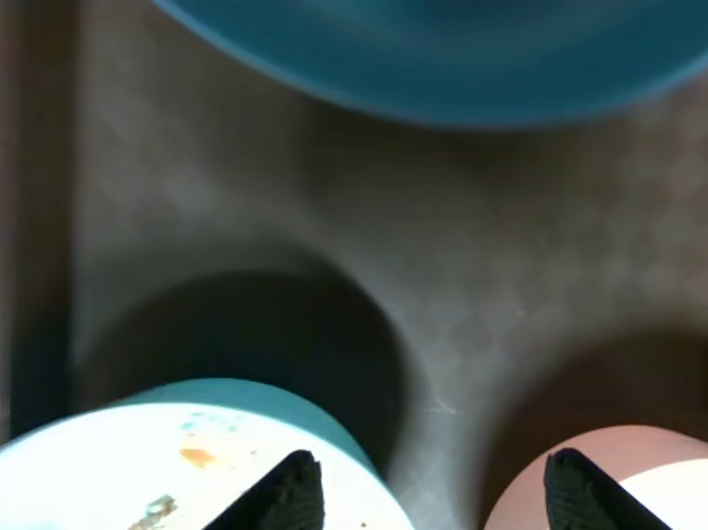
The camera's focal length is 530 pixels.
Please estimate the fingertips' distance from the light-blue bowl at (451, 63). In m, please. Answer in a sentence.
The light-blue bowl at (451, 63) is 0.10 metres away.
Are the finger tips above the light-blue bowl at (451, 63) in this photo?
No.
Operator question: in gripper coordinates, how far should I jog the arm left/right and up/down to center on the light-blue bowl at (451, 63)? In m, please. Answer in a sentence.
Go 0.01 metres to the right and 0.07 metres up.
